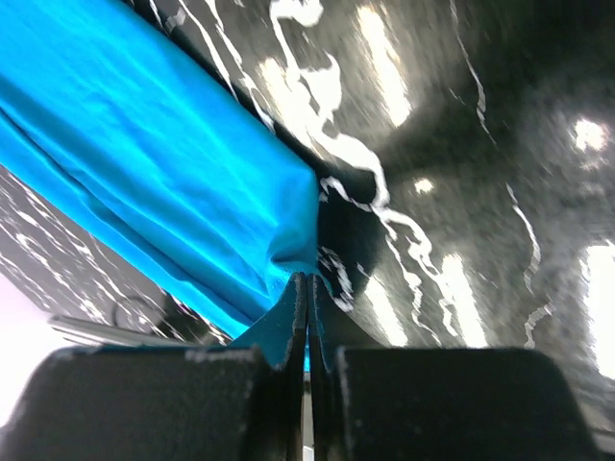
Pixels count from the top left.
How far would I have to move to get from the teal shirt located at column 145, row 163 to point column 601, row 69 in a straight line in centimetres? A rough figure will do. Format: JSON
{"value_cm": 20}
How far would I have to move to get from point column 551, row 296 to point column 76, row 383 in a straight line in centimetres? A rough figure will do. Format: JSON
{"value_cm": 17}
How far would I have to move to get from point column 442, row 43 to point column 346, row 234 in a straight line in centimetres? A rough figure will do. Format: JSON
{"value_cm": 10}
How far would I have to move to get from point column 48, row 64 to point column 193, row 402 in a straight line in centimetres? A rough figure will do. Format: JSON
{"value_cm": 22}
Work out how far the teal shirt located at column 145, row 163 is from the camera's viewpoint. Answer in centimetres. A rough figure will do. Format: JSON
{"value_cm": 20}
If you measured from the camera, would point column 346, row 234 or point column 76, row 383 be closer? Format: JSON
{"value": "point column 76, row 383"}
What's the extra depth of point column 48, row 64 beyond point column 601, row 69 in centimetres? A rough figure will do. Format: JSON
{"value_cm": 9}
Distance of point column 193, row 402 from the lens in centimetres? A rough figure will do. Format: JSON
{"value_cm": 3}
